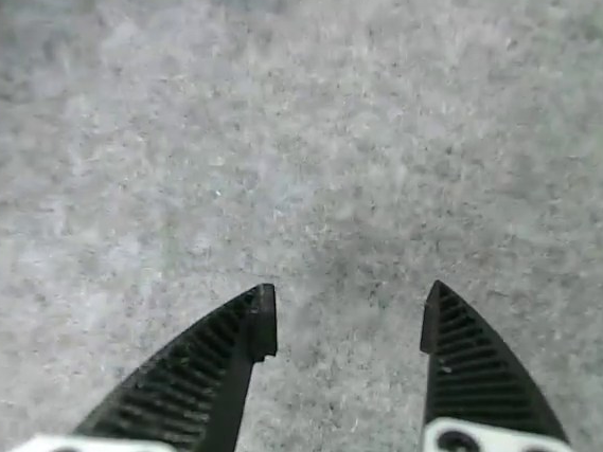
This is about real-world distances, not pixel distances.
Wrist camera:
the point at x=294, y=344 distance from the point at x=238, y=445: 3.7 cm
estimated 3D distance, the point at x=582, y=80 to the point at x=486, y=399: 10.3 cm
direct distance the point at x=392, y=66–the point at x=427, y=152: 2.7 cm
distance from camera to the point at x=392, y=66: 14.1 cm
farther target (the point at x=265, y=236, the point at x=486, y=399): the point at x=265, y=236
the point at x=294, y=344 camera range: 15.0 cm
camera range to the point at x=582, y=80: 14.1 cm
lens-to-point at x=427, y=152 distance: 14.3 cm
